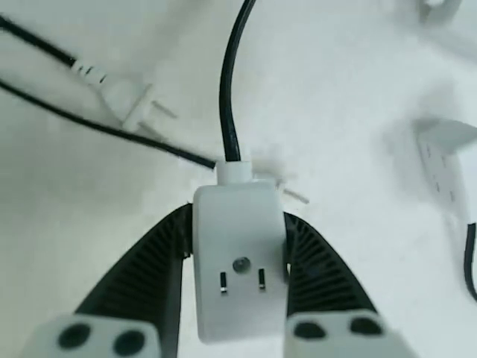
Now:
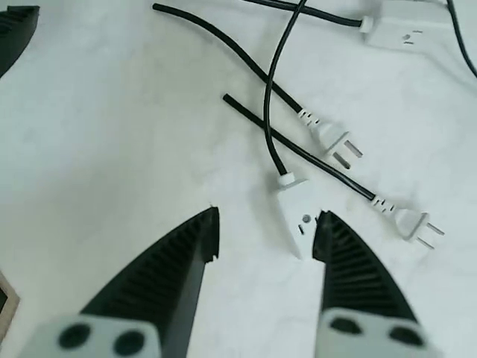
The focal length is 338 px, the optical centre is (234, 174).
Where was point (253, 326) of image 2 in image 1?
hidden
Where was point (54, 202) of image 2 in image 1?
out of view
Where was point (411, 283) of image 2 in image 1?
hidden
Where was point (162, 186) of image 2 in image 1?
out of view
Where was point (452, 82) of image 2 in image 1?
out of view
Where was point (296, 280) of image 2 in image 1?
hidden
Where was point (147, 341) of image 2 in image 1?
on the gripper
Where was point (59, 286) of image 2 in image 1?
out of view
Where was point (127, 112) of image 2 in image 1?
out of view
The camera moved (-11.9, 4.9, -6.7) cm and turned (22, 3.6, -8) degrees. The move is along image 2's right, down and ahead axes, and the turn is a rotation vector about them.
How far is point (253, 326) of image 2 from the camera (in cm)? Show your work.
Match in image 1: hidden, so can't triangulate
Estimated depth ≈ 22.4 cm
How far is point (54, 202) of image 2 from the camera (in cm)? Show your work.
Match in image 1: out of view, so can't triangulate
Estimated depth ≈ 21.6 cm
